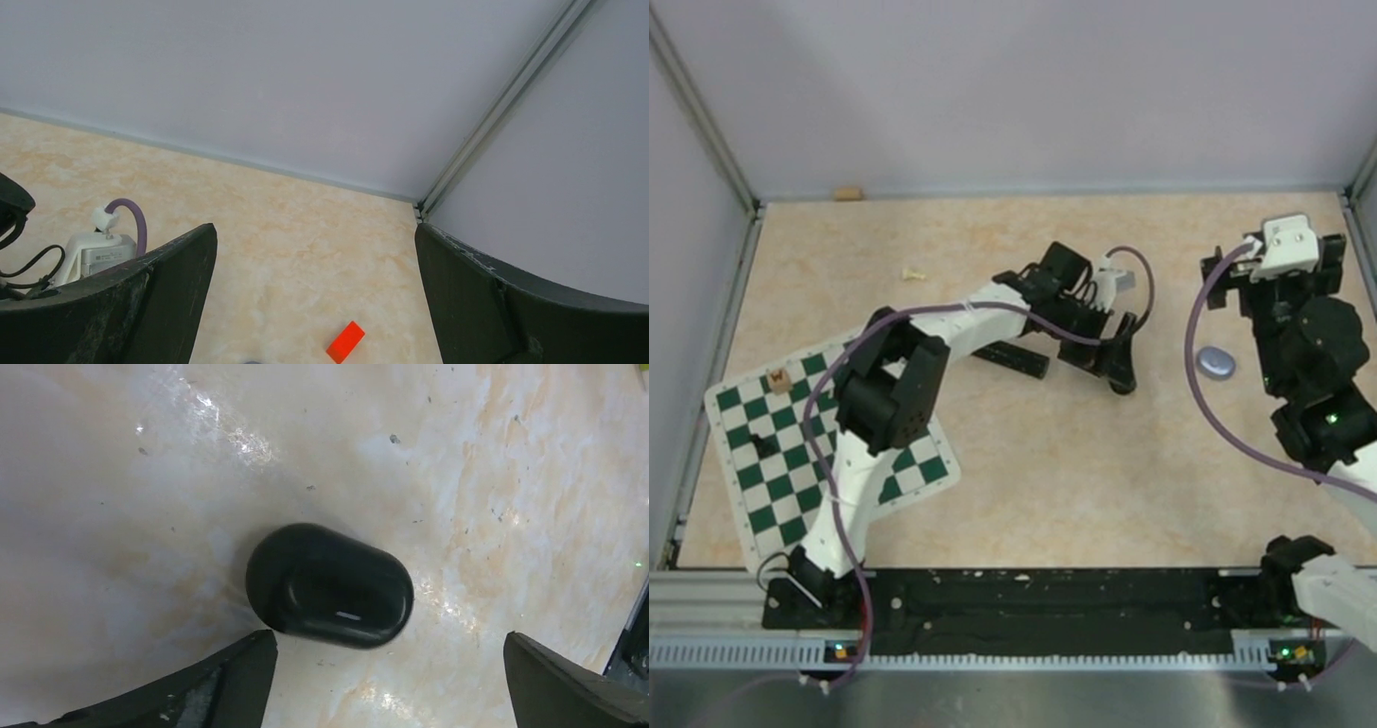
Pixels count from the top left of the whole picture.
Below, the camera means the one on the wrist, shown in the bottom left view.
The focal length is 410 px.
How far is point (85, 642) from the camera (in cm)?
11.9
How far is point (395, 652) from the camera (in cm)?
19.7
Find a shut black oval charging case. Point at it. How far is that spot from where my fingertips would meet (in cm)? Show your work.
Where the fingertips would meet: pixel (384, 644), depth: about 14.9 cm
Shut black oval charging case: pixel (329, 585), depth: about 13.6 cm
Ahead = object depth - fingertip depth = 13.6 - 14.9 = -1.3 cm
Right of the fingertips: about -1.9 cm
Down from the fingertips: about -2.1 cm
Total distance = sqrt(ahead^2 + right^2 + down^2) = sqrt((-1.3)^2 + (-1.9)^2 + (-2.1)^2) = 3.1 cm
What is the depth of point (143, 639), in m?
0.13
